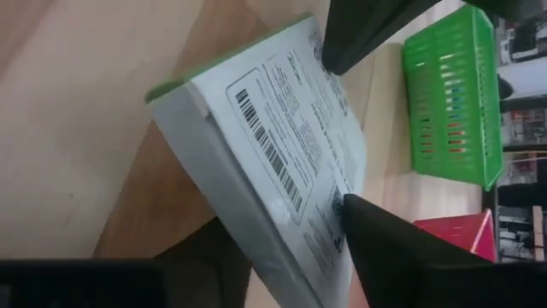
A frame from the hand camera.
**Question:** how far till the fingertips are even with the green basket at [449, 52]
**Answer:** 118 mm

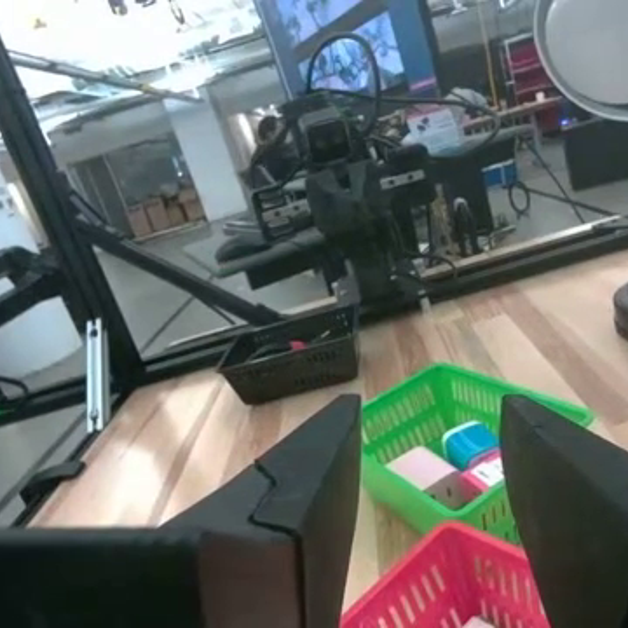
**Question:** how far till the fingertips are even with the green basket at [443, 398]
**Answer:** 296 mm

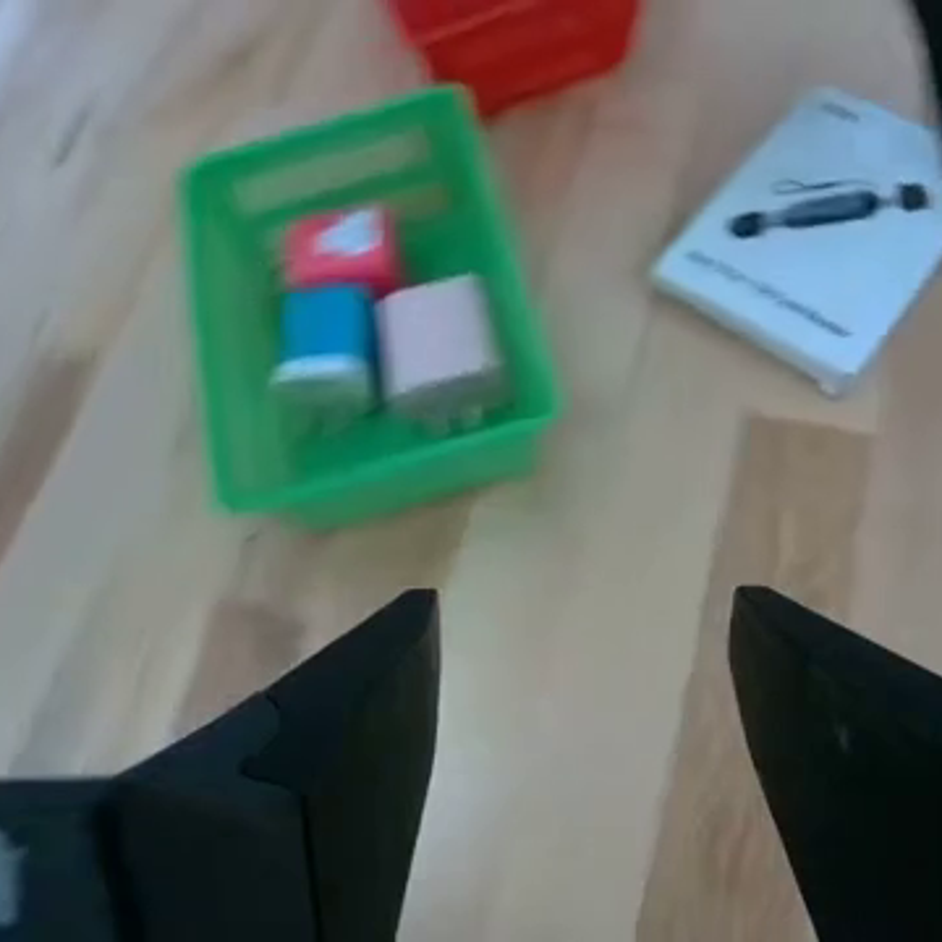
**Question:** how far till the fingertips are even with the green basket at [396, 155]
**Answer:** 272 mm

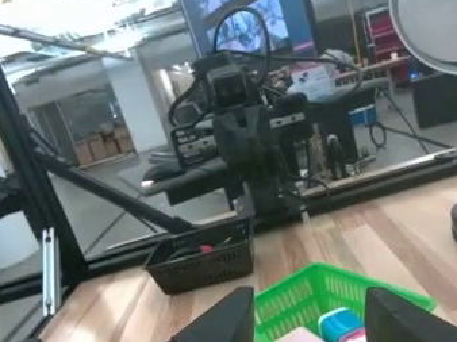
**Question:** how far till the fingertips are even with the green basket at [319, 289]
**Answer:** 298 mm

